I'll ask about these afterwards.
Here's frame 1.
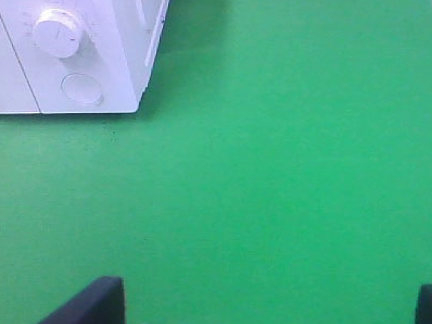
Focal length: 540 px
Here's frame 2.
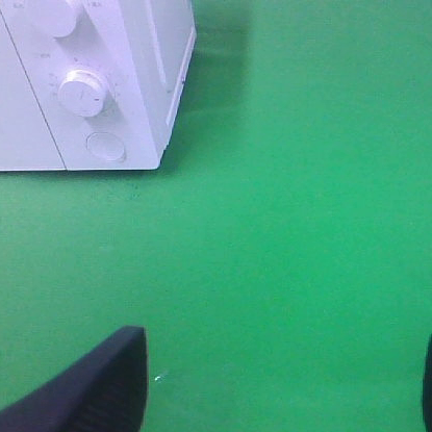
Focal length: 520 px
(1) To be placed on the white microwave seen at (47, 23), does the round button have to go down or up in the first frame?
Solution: up
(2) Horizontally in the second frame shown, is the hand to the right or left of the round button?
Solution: right
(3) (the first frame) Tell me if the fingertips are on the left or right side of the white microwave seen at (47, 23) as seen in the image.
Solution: right
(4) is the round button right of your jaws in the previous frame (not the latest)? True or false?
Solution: false
